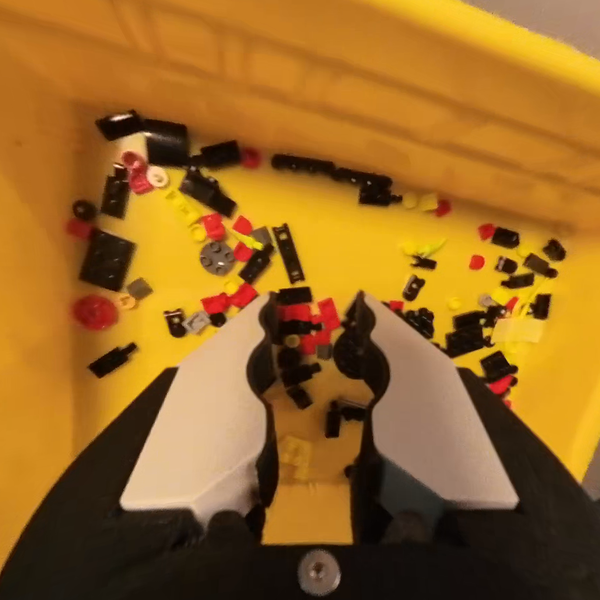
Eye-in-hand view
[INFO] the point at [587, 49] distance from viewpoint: 7.4 inches
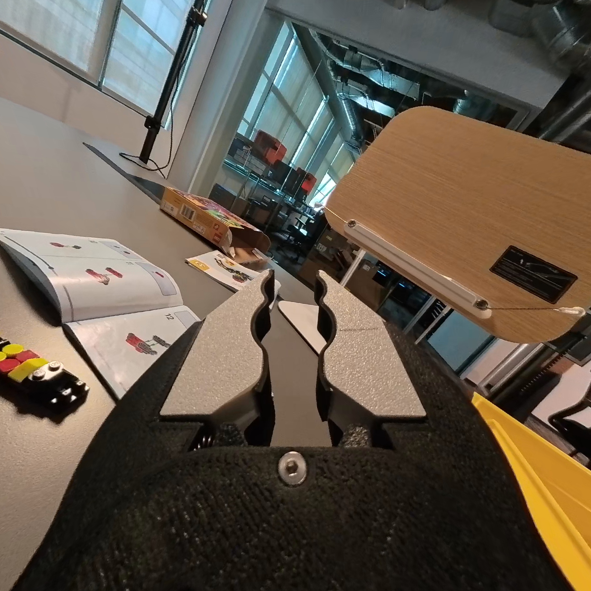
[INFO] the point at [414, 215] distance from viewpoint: 13.9 inches
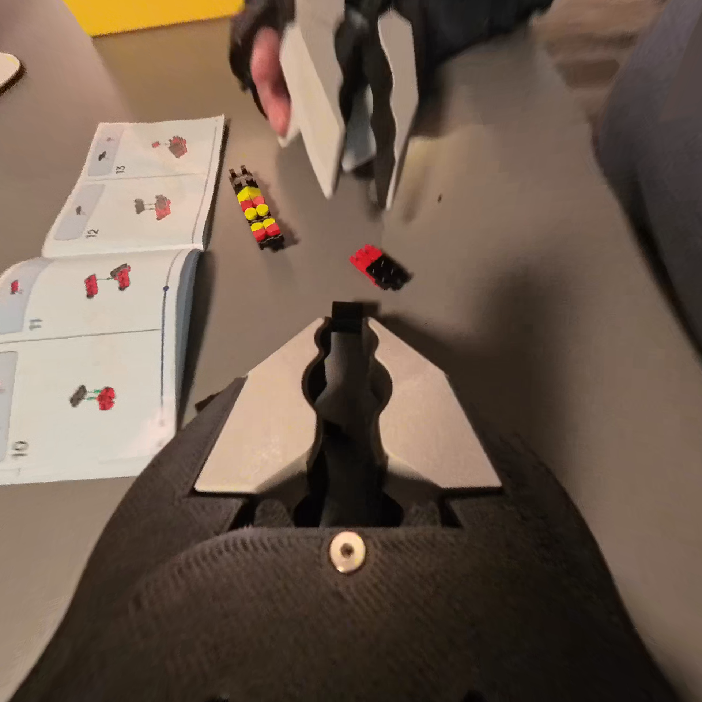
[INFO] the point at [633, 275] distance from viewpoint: 7.2 inches
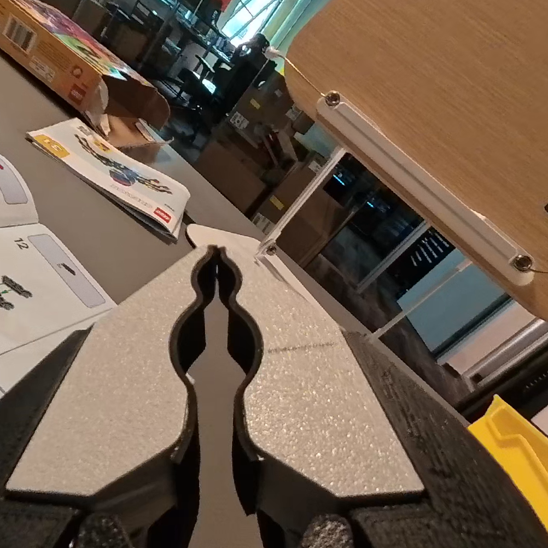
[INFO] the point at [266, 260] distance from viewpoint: 19.0 inches
